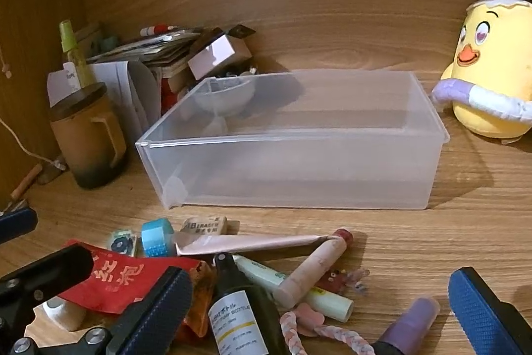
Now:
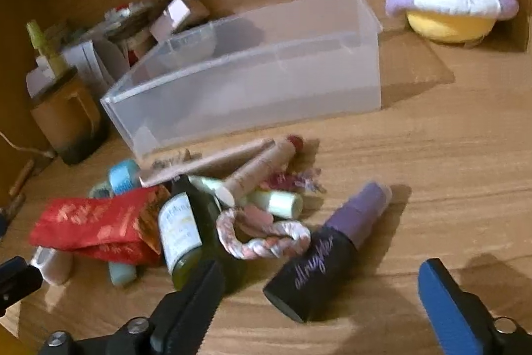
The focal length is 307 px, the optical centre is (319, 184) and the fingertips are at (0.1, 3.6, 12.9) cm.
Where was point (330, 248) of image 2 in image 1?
out of view
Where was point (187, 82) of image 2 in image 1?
[233, 145]
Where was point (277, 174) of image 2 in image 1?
[328, 272]
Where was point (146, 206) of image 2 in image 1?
[190, 284]
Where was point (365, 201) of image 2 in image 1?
[419, 318]
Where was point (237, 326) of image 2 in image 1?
out of view
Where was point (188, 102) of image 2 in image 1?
[228, 161]
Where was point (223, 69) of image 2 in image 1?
[275, 142]
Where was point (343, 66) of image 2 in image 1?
[399, 163]
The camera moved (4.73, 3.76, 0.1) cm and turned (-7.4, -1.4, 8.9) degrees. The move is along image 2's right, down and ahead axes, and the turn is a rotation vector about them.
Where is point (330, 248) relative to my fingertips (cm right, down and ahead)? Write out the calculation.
In image 1: out of view, so can't triangulate
Estimated depth ≈ 14.0 cm
Right of the camera = (x - centre x) × depth / focal length = (330 - 319) × 14.0 / 307 = 0.5 cm
Down from the camera = (y - centre y) × depth / focal length = (248 - 184) × 14.0 / 307 = 2.9 cm
From the fingertips = (right, down, depth) - fingertips = (0.5, 2.9, 14.0) - (0.1, 3.6, 12.9) = (0.4, -0.7, 1.1) cm
Would the fingertips close on that exact spot? maybe
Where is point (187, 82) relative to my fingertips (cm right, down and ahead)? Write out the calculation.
In image 1: (233, 145)
Lens distortion: too large to triangulate
Estimated depth ≈ 22.8 cm
Right of the camera ≈ -10.9 cm
Down from the camera ≈ -8.5 cm
From the fingertips = (right, down, depth) - fingertips = (-10.9, -8.5, 22.8) - (0.1, 3.6, 12.9) = (-11.0, -12.1, 9.9) cm
Would the fingertips close on that exact spot? no
